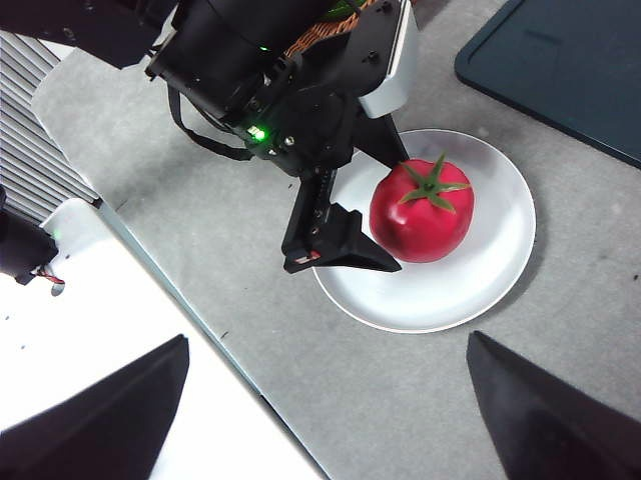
| the tomato seen at column 421, row 213 lateral offset | right 0.062 m |
| the plate seen at column 450, row 295 horizontal side vs hand | right |
| tool tip to the plate seen at column 450, row 295 along axis | 0.210 m |
